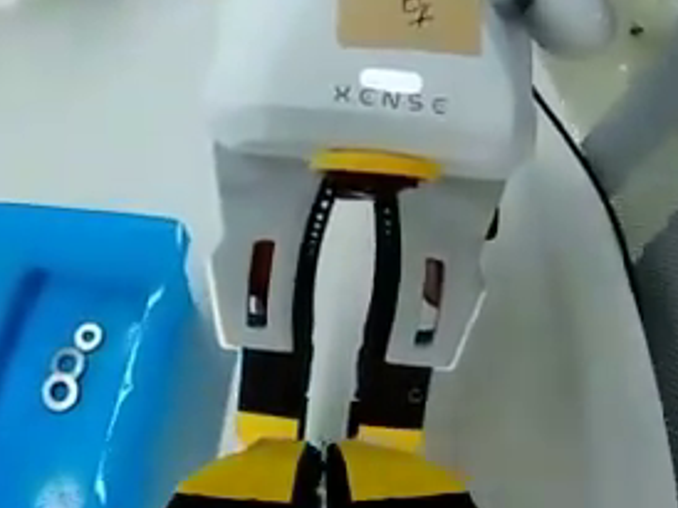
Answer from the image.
less depth (the point at column 493, row 434 vs the point at column 642, row 16): point at column 493, row 434
the point at column 82, row 18/the point at column 473, row 149 farther from lens: point at column 82, row 18
depth of the point at column 85, row 97 (centimetres): 38
the point at column 23, row 390 distance from viewpoint (centimetres): 22
the point at column 394, row 26 distance from viewpoint (centimetres): 8
3D distance between the point at column 642, row 16 and the point at column 82, row 18 (centimetres): 273
